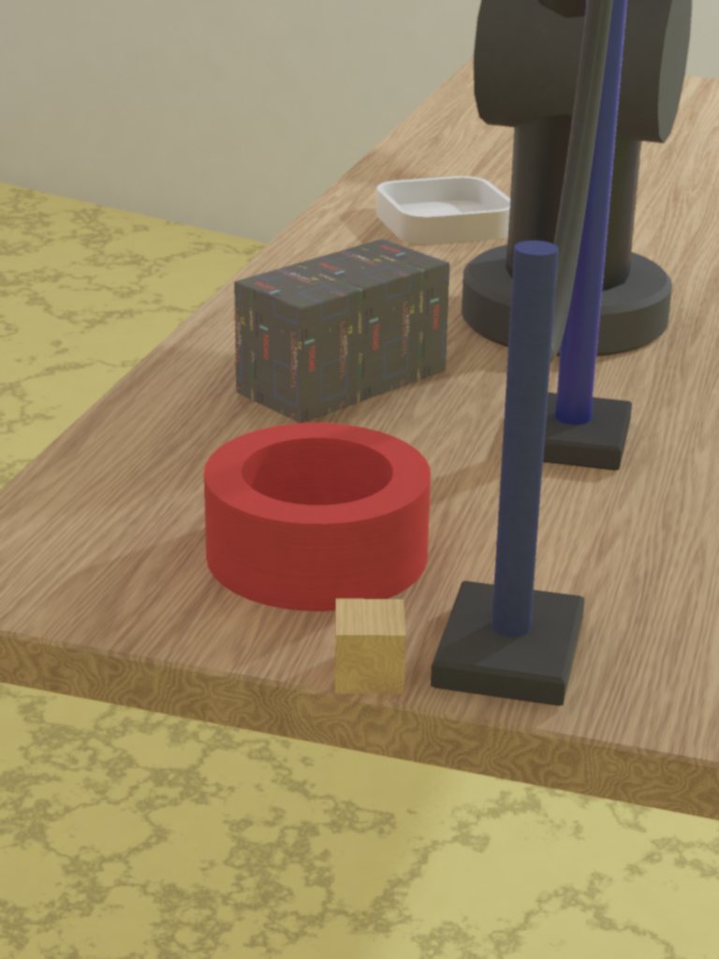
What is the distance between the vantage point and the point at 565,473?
0.955 metres

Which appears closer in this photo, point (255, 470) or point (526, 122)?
point (255, 470)

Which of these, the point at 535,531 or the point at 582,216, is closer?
the point at 535,531

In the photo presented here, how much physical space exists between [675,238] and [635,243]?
0.122ft

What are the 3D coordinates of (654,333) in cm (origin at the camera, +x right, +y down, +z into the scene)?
(19.7, -9.7, 112.4)

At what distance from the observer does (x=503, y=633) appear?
77.0 centimetres

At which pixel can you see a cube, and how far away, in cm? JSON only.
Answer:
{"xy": [370, 646], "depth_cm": 74.2}

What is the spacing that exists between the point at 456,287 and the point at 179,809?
1.103 metres

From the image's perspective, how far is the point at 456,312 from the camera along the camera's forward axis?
1.178 meters

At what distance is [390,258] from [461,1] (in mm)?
2671

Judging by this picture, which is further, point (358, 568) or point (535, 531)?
point (358, 568)

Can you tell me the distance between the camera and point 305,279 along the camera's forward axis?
3.339ft

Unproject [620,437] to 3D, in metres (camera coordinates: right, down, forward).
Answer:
(0.149, -0.024, 0.963)

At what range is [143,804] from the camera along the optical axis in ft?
7.014

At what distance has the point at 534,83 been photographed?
41.44 inches

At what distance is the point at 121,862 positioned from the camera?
6.682 feet

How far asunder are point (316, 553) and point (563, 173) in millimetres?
392

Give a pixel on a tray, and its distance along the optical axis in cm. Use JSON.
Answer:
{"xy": [442, 203], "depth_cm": 139.0}

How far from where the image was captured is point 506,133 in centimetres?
160.0
